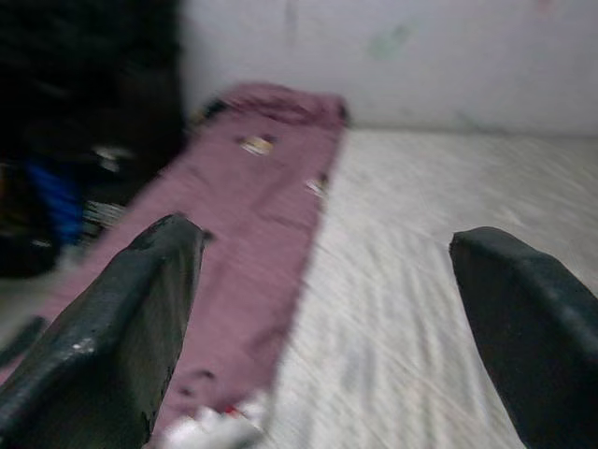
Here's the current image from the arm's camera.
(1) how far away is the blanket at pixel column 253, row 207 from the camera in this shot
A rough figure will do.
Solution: 0.84 m.
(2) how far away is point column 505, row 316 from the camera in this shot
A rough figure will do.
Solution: 0.08 m.
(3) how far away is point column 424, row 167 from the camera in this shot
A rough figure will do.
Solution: 1.05 m.
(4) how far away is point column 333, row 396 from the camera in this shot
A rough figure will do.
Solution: 0.48 m.
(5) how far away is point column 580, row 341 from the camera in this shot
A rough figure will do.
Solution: 0.06 m.
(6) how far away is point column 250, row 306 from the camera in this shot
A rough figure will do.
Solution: 0.58 m.
